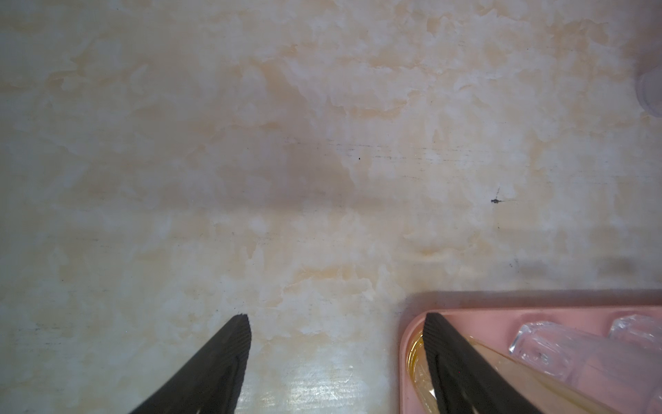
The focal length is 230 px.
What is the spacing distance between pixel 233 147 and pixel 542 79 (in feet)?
1.08

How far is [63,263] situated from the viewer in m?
0.18

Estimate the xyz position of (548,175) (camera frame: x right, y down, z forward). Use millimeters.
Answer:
(221, -21, 239)

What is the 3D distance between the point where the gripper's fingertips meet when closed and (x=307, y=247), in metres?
0.11

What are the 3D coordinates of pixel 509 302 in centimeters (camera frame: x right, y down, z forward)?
(16.4, 9.3, 21.8)

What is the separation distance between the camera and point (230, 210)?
0.660ft

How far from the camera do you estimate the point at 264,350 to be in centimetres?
19.1

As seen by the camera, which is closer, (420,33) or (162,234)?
(162,234)

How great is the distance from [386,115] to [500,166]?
0.12 m

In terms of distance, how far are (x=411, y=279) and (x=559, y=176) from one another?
7.41 inches

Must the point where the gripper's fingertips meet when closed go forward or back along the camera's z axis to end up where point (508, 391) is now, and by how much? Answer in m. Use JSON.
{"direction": "back", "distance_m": 0.036}

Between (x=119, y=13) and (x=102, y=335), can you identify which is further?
(x=119, y=13)

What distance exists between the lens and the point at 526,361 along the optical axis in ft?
0.68

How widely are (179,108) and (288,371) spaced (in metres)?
0.23

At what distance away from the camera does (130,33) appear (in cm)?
21.0

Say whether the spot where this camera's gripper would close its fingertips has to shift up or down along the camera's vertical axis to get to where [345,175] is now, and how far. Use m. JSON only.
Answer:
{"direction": "up", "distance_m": 0.070}

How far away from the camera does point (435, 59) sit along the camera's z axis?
0.790ft

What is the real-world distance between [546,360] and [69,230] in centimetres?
40.9

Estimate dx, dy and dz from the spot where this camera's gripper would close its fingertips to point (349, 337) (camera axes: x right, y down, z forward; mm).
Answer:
(14, 62, 105)

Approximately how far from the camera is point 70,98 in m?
0.20

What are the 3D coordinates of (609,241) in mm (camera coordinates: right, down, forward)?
(282, 43, 237)

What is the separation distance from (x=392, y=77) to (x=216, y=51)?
0.17 m

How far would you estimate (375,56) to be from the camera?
234mm

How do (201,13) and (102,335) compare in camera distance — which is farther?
(201,13)

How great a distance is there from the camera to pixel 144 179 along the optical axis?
0.644 ft
